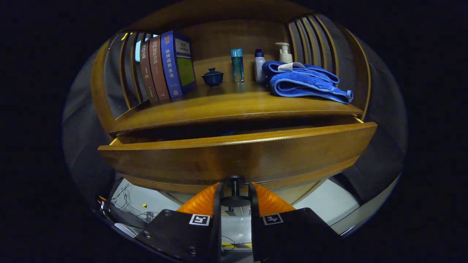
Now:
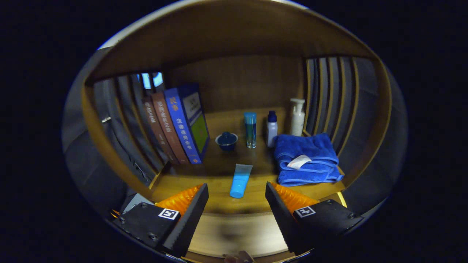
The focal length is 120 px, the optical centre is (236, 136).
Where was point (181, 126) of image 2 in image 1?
[168, 55]
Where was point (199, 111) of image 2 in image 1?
[188, 55]
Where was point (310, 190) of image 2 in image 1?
[320, 102]
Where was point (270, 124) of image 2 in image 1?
[257, 58]
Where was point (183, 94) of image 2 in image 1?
[176, 36]
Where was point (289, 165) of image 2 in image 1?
[280, 66]
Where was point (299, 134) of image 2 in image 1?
hidden
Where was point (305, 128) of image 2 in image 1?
hidden
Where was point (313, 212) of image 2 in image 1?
on the gripper
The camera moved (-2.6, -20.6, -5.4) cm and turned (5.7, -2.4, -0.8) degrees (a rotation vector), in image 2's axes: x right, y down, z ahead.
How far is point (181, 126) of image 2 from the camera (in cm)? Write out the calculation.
Match in image 1: (168, 55)
Lens distortion: too large to triangulate
Depth by eye ≈ 30.0 cm
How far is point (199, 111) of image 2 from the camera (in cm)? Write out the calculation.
Match in image 1: (188, 55)
Lens distortion: too large to triangulate
Depth by eye ≈ 41.3 cm
